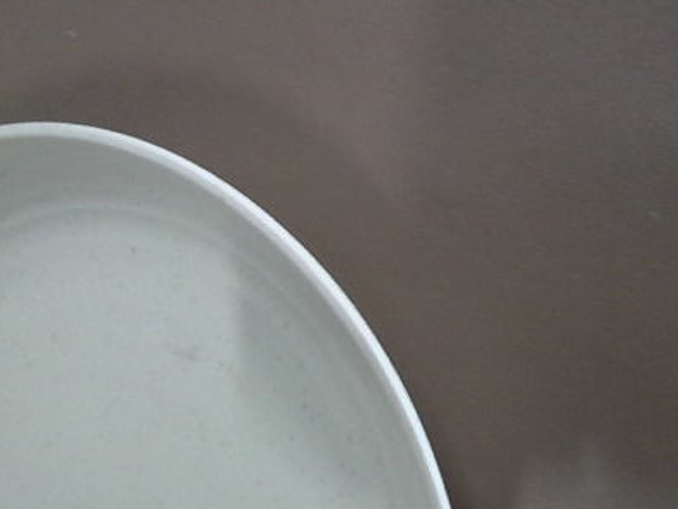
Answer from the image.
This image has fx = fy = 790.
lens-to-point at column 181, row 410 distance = 21 centimeters.
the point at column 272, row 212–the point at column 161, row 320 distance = 4 centimeters.
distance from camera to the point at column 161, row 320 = 21 centimeters.
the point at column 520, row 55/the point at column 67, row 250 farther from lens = The point at column 67, row 250.
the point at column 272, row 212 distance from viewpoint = 20 centimeters.
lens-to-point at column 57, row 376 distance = 22 centimeters.
